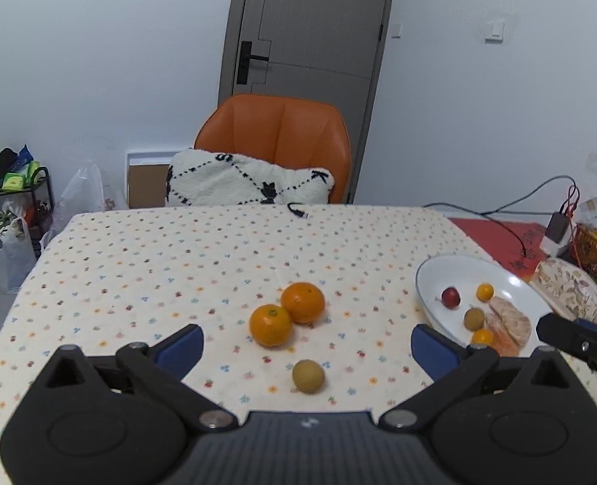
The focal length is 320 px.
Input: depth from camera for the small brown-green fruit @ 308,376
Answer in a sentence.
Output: From the lens, the small brown-green fruit @ 308,376 is about 23.3 cm away.
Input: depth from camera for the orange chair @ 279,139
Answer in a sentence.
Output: From the lens, the orange chair @ 279,139 is about 97.2 cm away.
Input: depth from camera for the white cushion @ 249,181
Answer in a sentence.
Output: From the lens, the white cushion @ 249,181 is about 86.3 cm away.
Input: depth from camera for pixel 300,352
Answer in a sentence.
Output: From the lens, pixel 300,352 is about 27.9 cm away.
